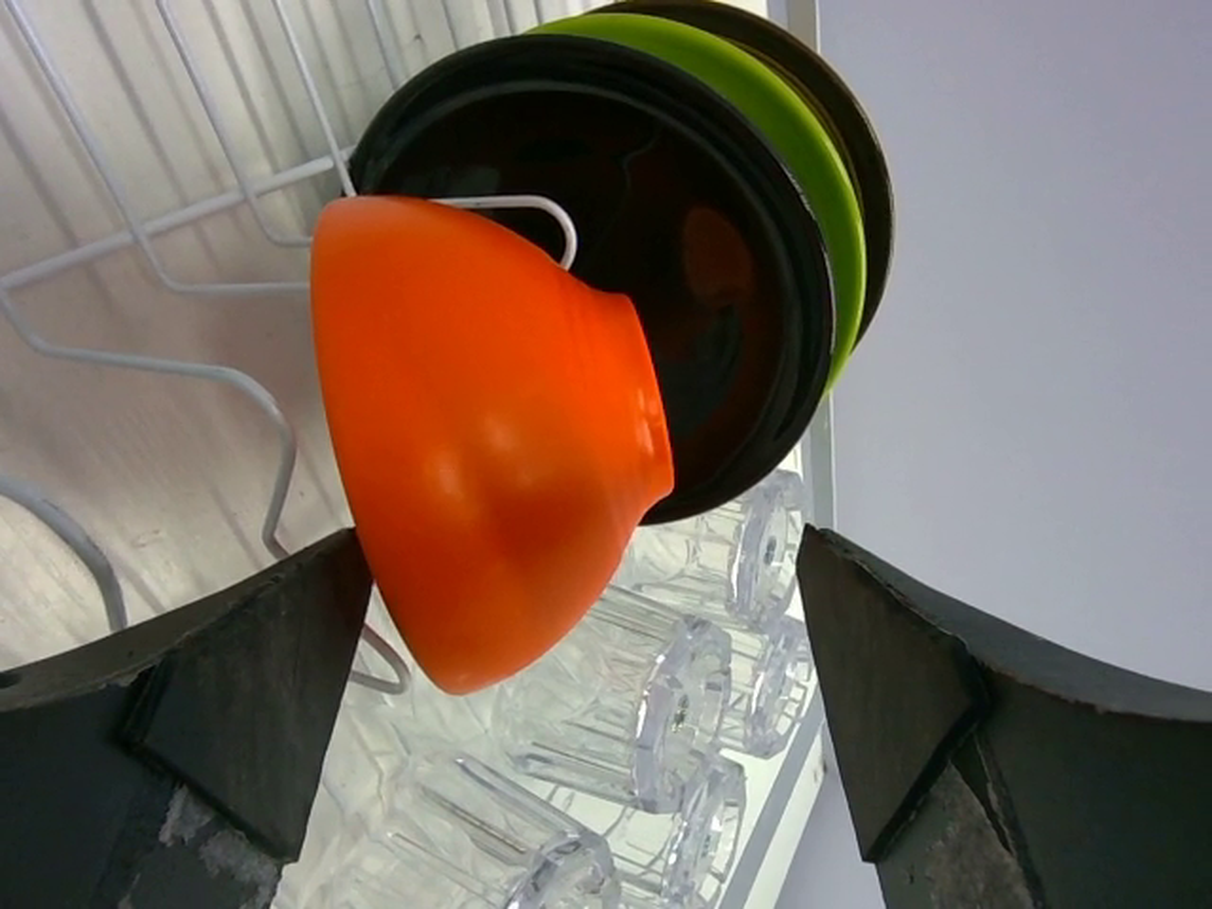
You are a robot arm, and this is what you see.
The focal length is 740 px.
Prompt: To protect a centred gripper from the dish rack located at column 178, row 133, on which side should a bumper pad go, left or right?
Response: left

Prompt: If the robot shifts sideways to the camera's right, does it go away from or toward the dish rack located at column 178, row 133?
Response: away from

